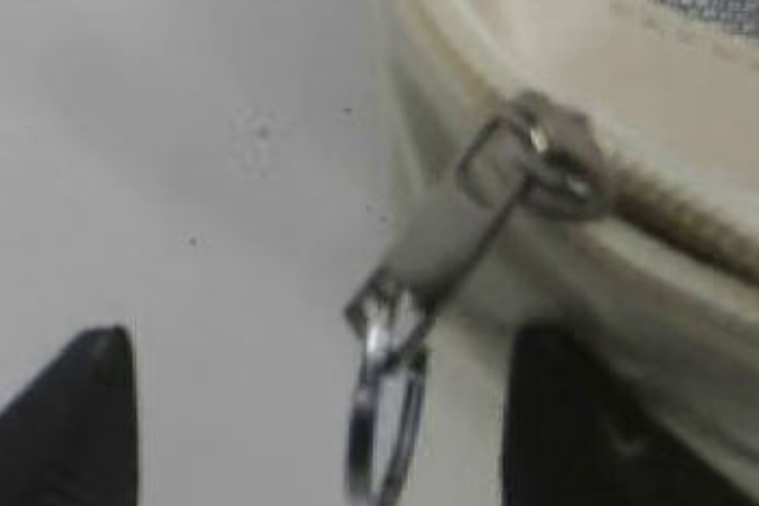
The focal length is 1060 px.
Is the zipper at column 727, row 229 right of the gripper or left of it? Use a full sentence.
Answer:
Compared with the jaws, the zipper at column 727, row 229 is off to the right.
